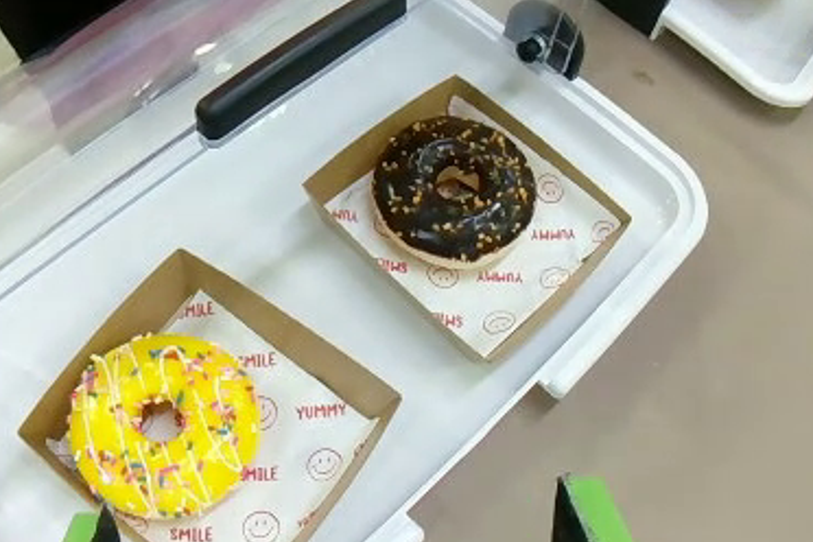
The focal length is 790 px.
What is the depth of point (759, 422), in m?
0.407
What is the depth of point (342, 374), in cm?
39.5
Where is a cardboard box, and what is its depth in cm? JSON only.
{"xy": [182, 274], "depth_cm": 41.2}
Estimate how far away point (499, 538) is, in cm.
37.9
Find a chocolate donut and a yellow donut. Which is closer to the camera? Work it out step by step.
Chocolate donut: pixel (451, 182), depth ≈ 43.7 cm
Yellow donut: pixel (149, 477), depth ≈ 35.3 cm
Depths: 35.3 < 43.7
Closer: yellow donut
